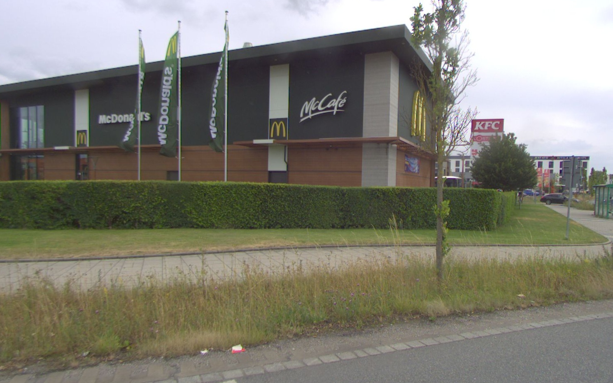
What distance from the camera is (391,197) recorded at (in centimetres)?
1572

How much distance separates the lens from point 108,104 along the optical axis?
32.7 metres

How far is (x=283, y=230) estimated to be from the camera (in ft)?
44.8

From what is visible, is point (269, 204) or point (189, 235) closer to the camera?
point (189, 235)

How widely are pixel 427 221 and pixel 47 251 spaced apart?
12593 mm

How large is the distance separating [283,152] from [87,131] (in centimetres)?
1850

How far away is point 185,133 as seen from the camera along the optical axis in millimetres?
28794

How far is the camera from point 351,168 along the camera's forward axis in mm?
23040

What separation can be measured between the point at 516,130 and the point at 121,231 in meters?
33.3

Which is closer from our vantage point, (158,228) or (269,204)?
(158,228)

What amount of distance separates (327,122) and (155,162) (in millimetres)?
13883

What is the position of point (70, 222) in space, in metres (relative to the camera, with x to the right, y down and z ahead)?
(-7.71, 0.97, 13.78)

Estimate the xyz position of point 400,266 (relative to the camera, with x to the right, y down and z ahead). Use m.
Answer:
(1.75, 1.34, 7.44)

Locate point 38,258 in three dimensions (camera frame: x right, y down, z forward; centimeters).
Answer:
(-524, 128, 826)

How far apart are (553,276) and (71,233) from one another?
12401mm

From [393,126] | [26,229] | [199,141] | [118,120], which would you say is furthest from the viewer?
[118,120]

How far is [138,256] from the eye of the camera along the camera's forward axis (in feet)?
28.2

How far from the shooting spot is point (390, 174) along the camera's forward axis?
2225cm

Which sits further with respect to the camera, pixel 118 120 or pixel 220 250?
pixel 118 120

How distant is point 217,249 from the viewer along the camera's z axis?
9253 millimetres

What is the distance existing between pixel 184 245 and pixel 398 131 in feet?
53.4

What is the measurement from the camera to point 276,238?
36.5 feet

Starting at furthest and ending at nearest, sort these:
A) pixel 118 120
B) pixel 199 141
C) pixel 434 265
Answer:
pixel 118 120, pixel 199 141, pixel 434 265
